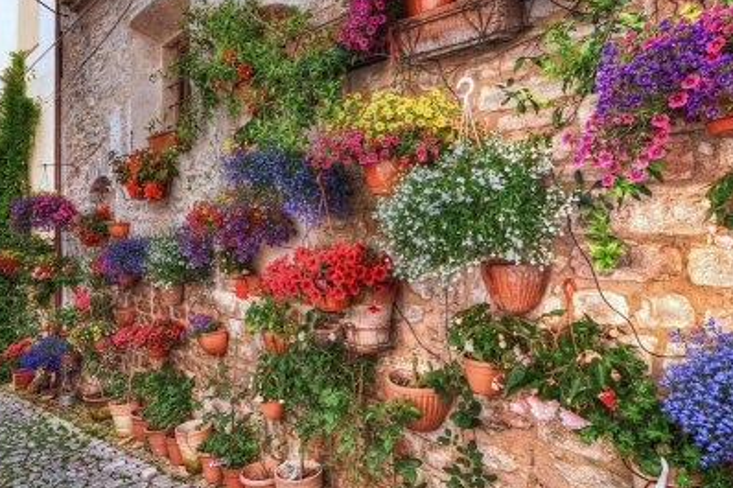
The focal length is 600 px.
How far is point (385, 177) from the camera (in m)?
2.990
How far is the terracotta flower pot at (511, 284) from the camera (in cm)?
265.4
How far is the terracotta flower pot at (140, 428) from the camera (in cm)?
548.4
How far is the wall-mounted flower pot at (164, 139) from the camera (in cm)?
580.1
